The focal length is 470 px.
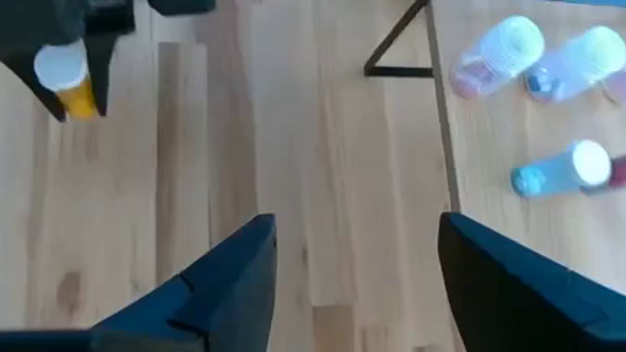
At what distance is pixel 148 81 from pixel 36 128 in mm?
99

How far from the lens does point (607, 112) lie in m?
0.356

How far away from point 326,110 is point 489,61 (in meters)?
0.200

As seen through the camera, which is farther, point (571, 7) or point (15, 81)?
point (15, 81)

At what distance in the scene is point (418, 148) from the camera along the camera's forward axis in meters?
0.475

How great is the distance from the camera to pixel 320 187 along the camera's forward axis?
0.444 m

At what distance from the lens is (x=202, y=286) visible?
7.2 centimetres

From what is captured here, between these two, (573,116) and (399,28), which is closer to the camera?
(573,116)

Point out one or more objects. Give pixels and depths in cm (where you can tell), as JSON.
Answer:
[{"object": "shelf", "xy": [529, 238]}, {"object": "bottles", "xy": [580, 63], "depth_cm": 29.8}]

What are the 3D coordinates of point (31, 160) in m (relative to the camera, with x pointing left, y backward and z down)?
(0.233, -0.389, -0.014)

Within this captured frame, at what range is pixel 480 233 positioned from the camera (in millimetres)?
92

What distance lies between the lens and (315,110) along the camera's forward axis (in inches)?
17.98

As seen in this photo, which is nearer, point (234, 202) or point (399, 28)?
point (399, 28)

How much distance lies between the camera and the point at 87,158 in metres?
0.400

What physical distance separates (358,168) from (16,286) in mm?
302

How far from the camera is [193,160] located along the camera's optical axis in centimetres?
42.0

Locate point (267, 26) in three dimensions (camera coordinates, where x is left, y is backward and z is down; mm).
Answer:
(45, -461, -149)
